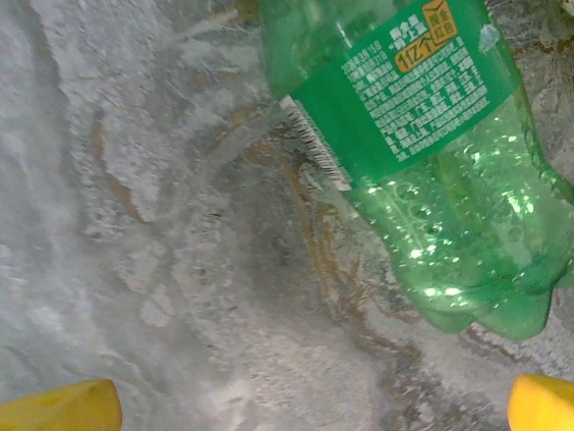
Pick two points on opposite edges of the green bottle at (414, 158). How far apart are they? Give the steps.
Real span ≈ 5.3 cm
Opposite edges: (345, 195), (528, 98)
Span in pixels = √((528 - 345)² + (195 - 98)²) = 207 px
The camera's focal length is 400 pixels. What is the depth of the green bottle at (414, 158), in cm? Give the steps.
Distance from the camera = focal length · real span / span in pixels = 400 · 5.3 / 207 = 10.2 cm
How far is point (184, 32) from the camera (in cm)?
13.2
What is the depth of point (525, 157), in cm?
10.0
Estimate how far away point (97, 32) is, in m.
0.127
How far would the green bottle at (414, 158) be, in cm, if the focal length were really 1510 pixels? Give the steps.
Distance from the camera = focal length · real span / span in pixels = 1510 · 5.3 / 207 = 38.7 cm
